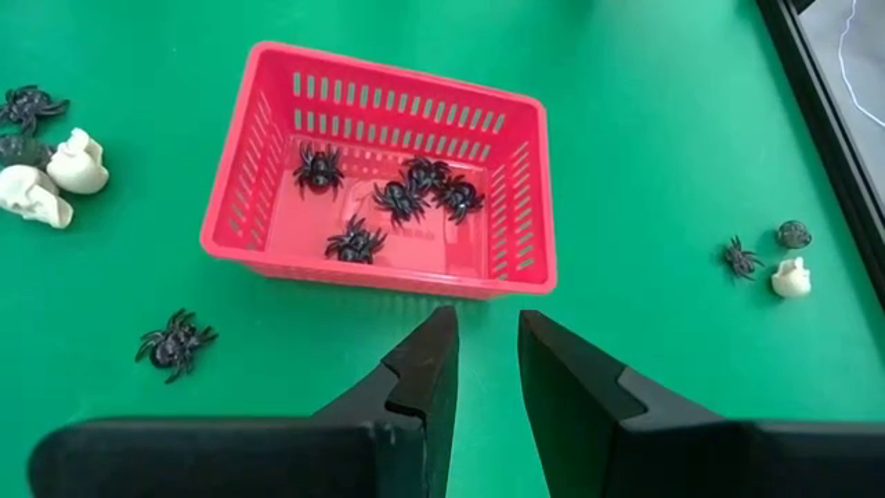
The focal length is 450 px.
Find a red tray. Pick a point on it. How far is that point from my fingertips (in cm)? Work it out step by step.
Where the fingertips would meet: at (492, 327), depth ≈ 10.9 cm
Red tray: at (249, 194), depth ≈ 21.2 cm
Forward = object depth - fingertip depth = 21.2 - 10.9 = 10.3 cm
Right of the fingertips ≈ -10.6 cm
Down from the fingertips ≈ -4.5 cm
Distance = √(forward² + right² + down²) = √(10.3² + (-10.6)² + (-4.5)²) = 15.4 cm
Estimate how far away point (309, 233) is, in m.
0.243
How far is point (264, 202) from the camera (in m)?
0.231
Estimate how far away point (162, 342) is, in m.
0.205
